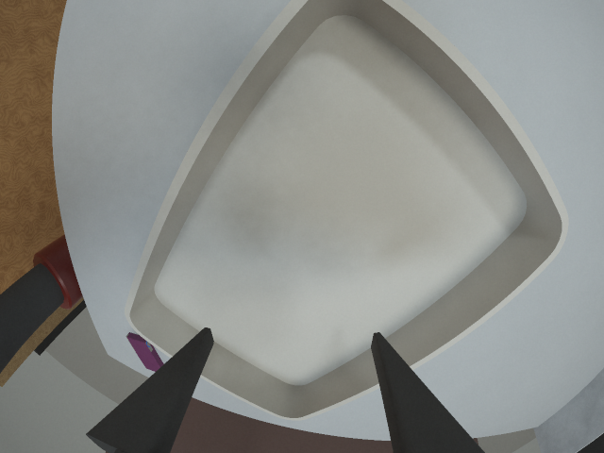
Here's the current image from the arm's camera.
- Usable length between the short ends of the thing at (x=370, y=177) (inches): 10.4 in
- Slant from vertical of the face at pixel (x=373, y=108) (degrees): 90°
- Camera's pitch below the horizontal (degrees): 64°
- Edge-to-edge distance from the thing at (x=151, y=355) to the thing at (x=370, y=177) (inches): 3.2 in
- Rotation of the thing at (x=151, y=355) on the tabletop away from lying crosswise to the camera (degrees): 87°
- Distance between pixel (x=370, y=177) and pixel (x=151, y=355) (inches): 12.1 in
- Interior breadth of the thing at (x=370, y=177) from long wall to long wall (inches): 6.8 in
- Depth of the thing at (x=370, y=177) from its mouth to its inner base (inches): 1.5 in
